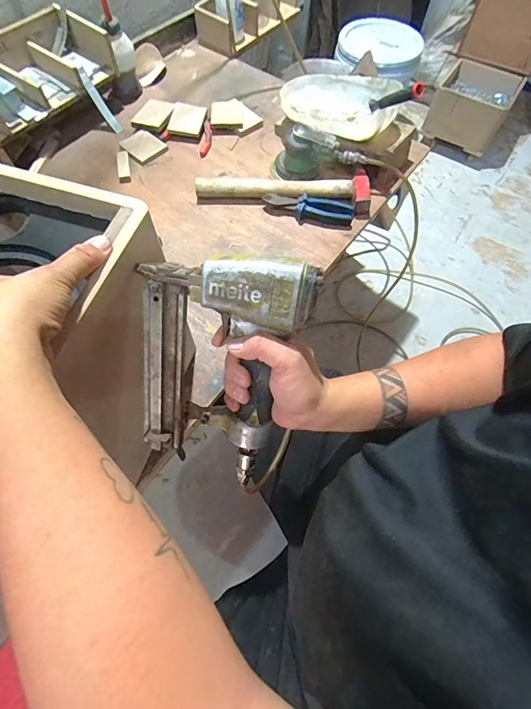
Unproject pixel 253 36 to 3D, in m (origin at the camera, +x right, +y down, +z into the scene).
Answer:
(-0.032, -0.847, 0.961)

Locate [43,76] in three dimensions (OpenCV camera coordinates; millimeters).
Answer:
(-448, -561, 729)

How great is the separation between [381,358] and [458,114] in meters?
1.04

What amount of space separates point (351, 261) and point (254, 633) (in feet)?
3.69

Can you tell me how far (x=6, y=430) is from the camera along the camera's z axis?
7.54 inches

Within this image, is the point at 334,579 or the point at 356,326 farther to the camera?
the point at 356,326

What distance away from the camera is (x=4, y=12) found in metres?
0.70

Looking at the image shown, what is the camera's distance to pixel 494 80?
1.44m

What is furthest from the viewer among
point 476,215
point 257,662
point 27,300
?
point 476,215

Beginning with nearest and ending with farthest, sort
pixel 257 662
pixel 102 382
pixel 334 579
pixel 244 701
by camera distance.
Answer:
pixel 244 701, pixel 334 579, pixel 102 382, pixel 257 662

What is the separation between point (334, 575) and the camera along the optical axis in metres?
0.30

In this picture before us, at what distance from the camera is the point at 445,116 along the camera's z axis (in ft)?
4.61

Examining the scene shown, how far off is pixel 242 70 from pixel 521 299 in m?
1.12

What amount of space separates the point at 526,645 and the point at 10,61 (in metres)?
1.12

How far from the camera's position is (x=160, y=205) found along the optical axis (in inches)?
28.43

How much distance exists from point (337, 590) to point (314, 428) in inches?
5.51

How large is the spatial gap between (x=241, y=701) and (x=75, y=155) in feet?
3.01

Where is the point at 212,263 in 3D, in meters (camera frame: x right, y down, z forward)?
(-0.046, -0.078, 0.312)

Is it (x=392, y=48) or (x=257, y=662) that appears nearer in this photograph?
(x=257, y=662)

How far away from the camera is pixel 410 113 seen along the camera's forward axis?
1677mm

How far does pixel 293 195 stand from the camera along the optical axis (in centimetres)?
72.2

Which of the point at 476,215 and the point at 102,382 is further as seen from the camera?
the point at 476,215

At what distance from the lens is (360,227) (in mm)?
743
